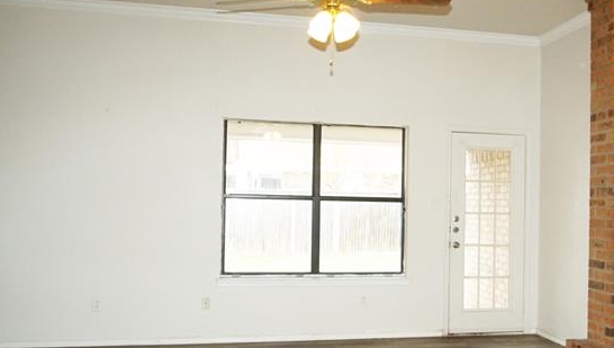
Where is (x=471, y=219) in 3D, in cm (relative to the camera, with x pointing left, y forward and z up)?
(-161, 574, -44)

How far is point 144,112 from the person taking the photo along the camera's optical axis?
18.1 ft

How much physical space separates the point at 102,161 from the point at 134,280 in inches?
41.6

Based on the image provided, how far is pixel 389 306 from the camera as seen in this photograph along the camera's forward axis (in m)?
5.59

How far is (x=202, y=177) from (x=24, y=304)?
1789mm

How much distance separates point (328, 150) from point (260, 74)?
0.92 m

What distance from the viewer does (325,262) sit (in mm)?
5612

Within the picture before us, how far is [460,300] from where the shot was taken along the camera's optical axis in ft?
18.6

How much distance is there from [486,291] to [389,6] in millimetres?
2821

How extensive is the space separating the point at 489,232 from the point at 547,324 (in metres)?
1.03

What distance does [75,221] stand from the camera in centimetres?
540

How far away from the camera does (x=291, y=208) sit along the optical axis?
5600 millimetres

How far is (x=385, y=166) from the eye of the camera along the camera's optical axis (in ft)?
18.8

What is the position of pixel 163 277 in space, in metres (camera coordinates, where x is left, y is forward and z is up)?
(1.22, 5.42, -0.91)

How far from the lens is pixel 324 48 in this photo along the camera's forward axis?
5.53m

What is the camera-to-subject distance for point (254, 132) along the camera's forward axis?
563 cm

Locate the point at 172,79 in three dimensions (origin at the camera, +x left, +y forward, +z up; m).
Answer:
(1.15, 5.54, 0.82)

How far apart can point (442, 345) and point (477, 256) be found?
97 cm
